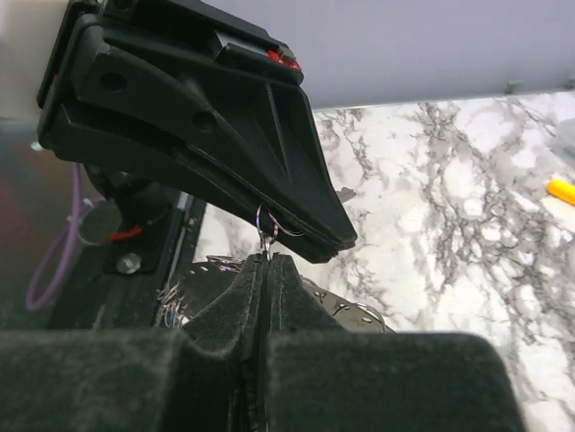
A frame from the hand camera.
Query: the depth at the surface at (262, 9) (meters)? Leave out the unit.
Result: 0.607
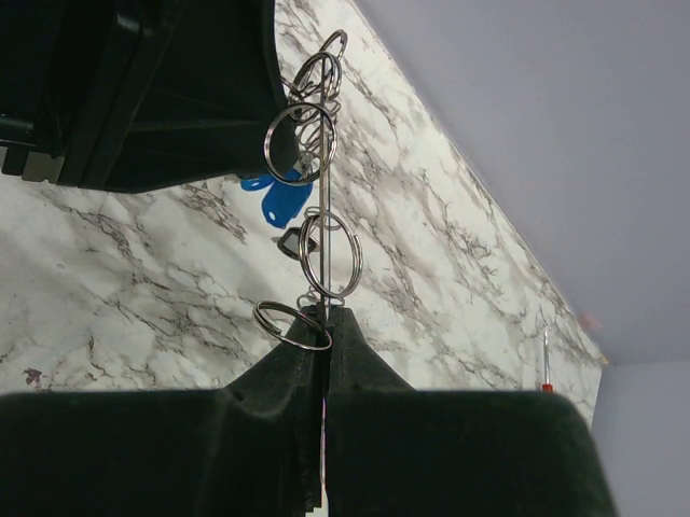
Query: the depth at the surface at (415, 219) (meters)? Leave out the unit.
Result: 0.496
